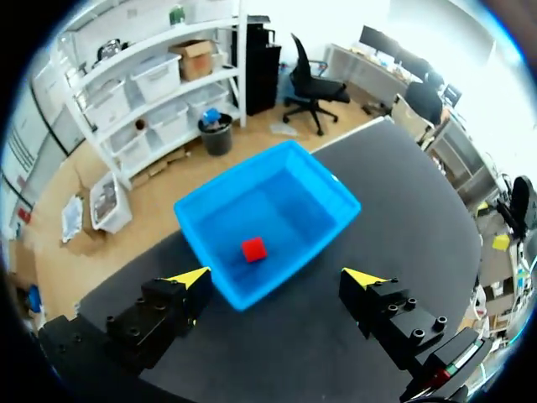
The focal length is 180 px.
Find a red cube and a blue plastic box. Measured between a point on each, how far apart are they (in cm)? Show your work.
Red cube: at (253, 248), depth ≈ 24.4 cm
Blue plastic box: at (329, 191), depth ≈ 28.5 cm
Offset across the image ≈ 14.7 cm
Depth offset = 28.5 - 24.4 = 4.1 cm
Total distance = √(offset across the image² + depth offset²) = √(14.7² + 4.1²) = 15.3 cm
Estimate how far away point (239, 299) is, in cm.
17.9
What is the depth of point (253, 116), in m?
1.542
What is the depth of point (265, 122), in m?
1.507
